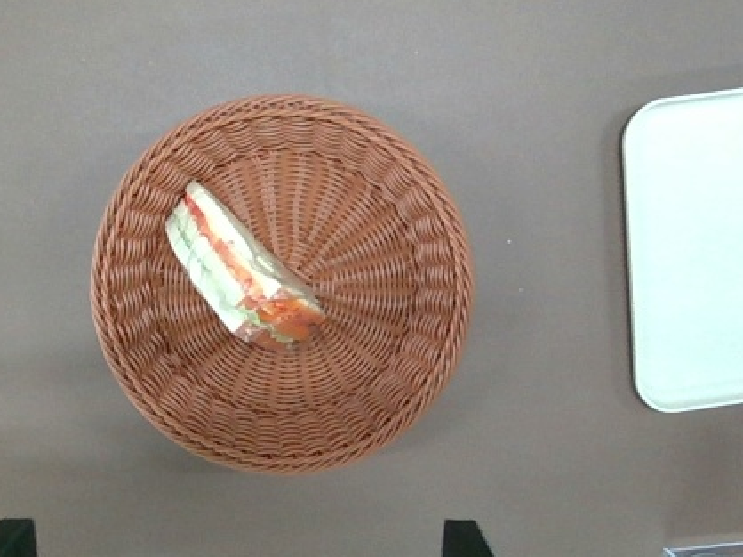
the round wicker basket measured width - 29.3 centimeters
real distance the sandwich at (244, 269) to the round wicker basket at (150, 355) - 13.1 centimeters
